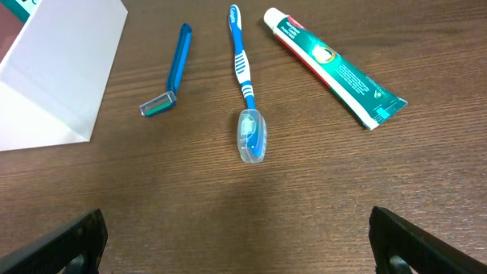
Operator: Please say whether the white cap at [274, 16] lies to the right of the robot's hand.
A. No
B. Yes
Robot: B
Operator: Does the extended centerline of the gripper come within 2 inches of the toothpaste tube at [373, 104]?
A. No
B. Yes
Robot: A
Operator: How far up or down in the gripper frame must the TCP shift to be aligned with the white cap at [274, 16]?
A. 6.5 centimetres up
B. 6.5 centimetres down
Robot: A
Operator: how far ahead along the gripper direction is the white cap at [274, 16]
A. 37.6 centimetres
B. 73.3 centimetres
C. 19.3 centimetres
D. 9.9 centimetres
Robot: C
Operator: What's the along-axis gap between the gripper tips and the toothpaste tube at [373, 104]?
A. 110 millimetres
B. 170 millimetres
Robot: A
